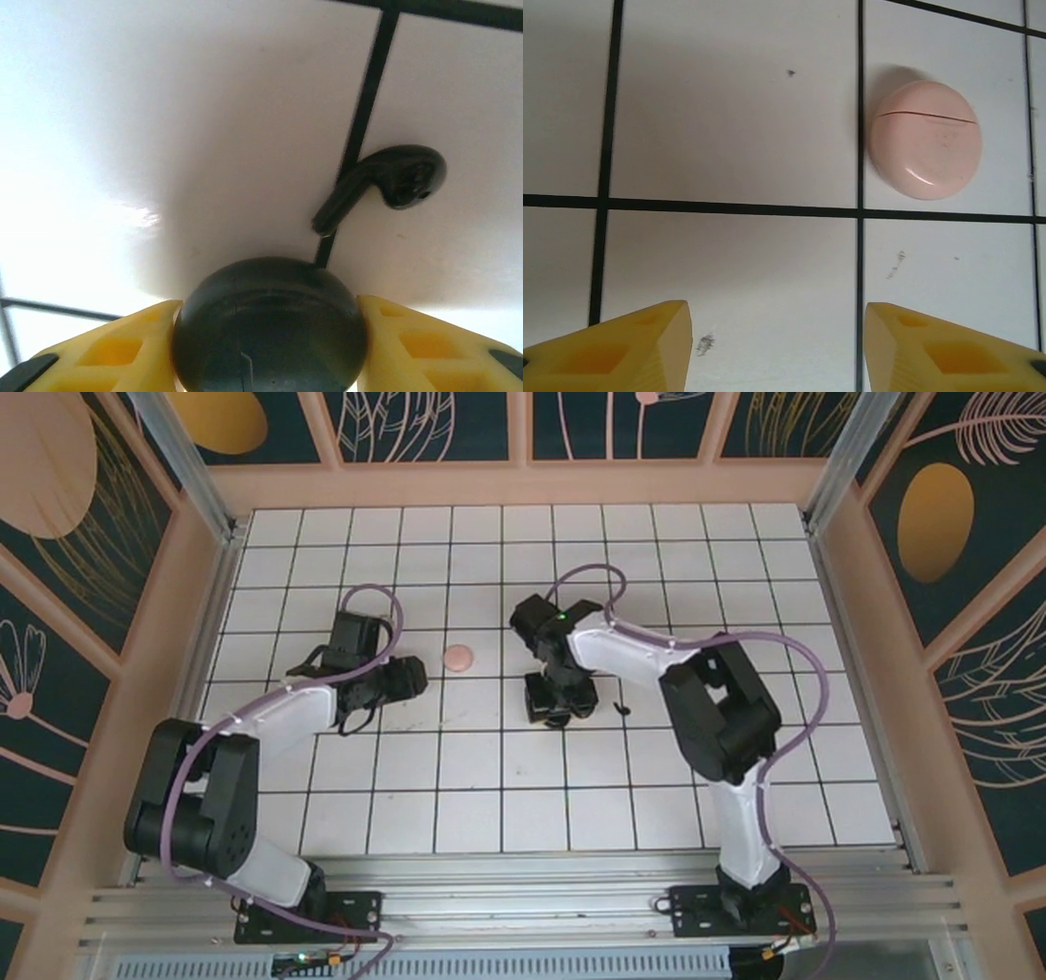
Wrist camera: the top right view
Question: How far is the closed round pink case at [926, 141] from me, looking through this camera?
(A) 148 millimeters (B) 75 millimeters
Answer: A

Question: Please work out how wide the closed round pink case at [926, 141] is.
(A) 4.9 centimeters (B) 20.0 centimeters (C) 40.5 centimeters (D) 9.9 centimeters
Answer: A

